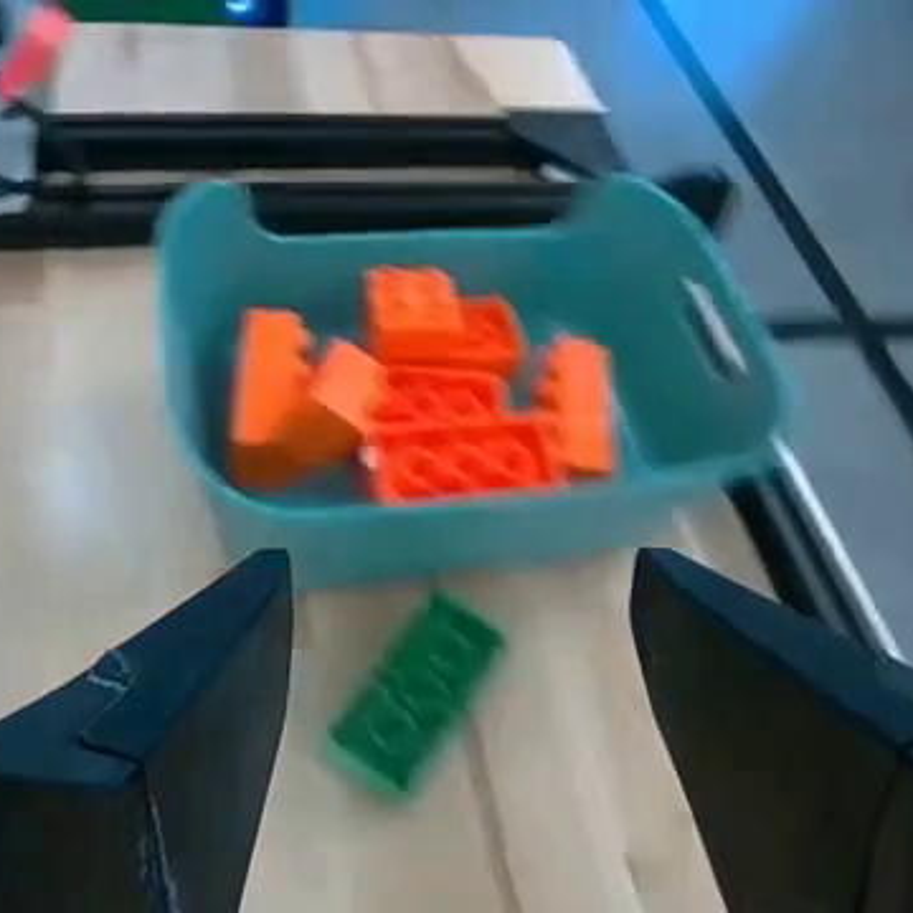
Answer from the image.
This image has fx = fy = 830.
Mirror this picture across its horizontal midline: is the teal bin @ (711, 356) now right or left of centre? right
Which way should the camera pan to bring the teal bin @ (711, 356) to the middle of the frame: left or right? right
